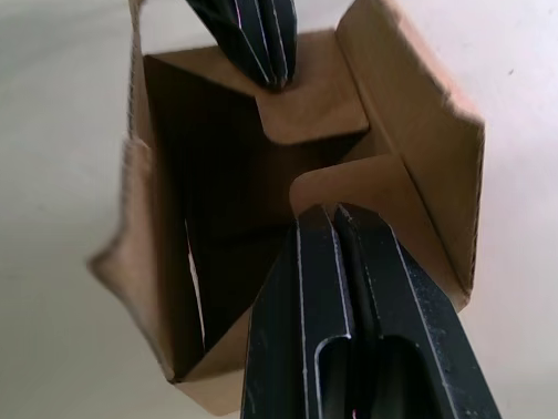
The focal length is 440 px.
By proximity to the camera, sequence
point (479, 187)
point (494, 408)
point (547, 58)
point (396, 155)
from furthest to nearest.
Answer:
point (547, 58) → point (396, 155) → point (479, 187) → point (494, 408)

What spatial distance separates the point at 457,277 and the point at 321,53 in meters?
0.085

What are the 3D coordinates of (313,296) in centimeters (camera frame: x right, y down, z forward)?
(0.5, 1.3, 6.3)

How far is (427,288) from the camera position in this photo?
0.213 ft

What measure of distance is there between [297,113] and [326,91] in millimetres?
13

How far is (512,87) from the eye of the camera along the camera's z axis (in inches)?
7.75

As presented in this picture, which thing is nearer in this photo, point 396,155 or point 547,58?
point 396,155

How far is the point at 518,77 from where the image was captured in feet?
0.655

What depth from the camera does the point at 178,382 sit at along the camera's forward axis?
88 millimetres

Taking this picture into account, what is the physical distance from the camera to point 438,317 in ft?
0.199

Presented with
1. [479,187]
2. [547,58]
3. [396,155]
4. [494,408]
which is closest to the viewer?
[494,408]

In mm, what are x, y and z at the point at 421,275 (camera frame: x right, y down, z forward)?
(22, 10, 67)

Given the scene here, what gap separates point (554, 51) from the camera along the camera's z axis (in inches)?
8.11

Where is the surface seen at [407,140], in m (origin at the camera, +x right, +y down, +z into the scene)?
(0.033, -0.018, 0.108)

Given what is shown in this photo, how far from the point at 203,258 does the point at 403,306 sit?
9.1cm

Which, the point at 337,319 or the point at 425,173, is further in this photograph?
the point at 425,173

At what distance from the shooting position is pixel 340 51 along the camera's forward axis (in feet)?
0.467

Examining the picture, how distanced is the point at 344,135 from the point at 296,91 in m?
0.021

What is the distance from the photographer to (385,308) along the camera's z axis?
6.1 cm

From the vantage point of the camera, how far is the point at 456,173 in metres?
0.086

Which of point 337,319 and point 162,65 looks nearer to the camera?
point 337,319

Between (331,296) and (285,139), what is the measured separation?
74 millimetres
